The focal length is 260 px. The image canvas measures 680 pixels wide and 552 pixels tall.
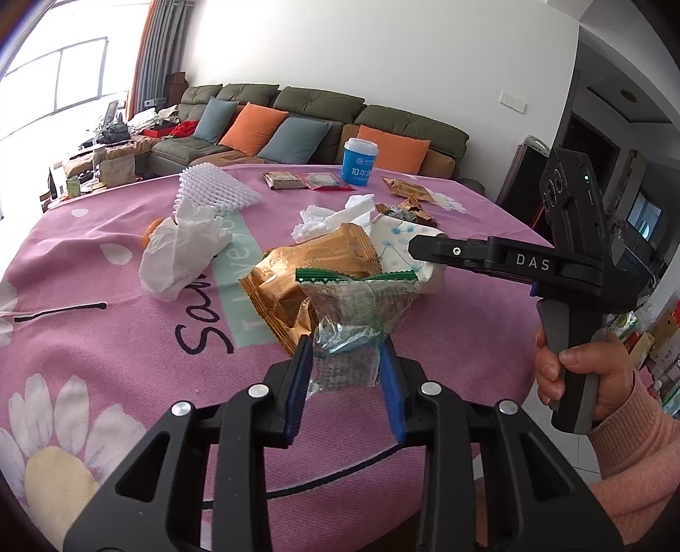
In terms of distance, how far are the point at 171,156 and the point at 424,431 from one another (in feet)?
6.737

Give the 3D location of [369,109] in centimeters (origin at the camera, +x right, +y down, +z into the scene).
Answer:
(16.2, -102.3, 139.1)

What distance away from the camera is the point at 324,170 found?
42.3cm

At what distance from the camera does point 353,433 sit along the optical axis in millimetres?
113

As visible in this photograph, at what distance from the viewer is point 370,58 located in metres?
1.304

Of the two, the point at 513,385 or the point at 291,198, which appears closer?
the point at 513,385

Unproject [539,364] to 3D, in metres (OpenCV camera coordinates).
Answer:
(0.148, 0.069, 0.147)

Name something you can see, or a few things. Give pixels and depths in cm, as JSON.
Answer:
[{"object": "gold foil snack wrapper", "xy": [318, 252], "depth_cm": 16.1}, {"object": "crumpled white plastic bag", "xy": [178, 254], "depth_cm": 15.4}]

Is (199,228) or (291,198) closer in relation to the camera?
(199,228)

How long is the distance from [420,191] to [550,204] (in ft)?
1.005

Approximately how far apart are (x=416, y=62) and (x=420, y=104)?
312 mm

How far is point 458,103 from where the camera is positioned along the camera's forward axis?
1209mm

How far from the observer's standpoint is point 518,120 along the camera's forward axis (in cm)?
107.5

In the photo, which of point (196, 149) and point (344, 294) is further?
point (196, 149)

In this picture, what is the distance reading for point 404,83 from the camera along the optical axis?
4.252 ft

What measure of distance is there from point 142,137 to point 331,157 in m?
1.837

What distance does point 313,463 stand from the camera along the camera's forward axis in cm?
9.7

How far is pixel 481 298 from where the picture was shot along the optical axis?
0.786 ft
